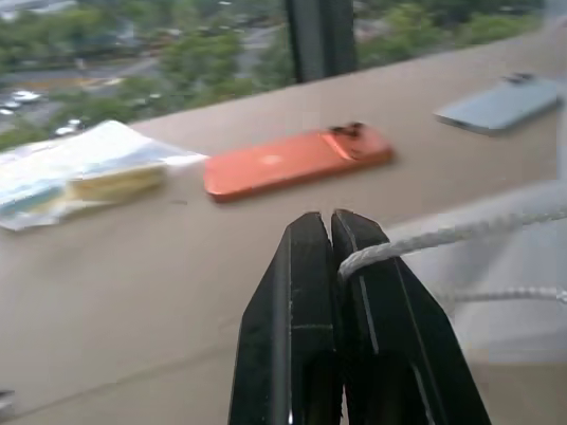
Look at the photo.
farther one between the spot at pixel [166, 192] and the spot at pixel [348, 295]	the spot at pixel [166, 192]
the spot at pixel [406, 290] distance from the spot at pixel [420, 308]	4 mm
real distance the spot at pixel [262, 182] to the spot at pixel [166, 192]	94 mm
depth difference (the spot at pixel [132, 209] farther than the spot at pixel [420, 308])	291 mm
